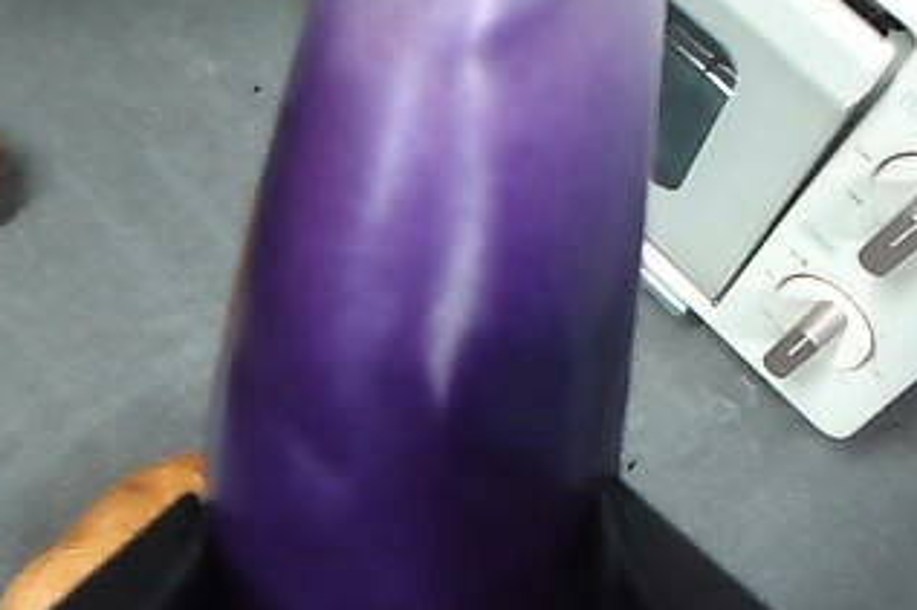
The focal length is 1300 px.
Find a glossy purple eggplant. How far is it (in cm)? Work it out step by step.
Location: (432, 322)
Edges: (255, 209), (638, 234)
Size in pixels = √((638 - 255)² + (234 - 209)²) = 384 px
Real size ≈ 3.0 cm
Distance from the camera = focal length × real size / size in pixels = 1300 × 3.0 / 384 = 10.2 cm
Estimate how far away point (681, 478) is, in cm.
48.7
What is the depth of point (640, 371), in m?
0.507
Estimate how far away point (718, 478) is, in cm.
48.9
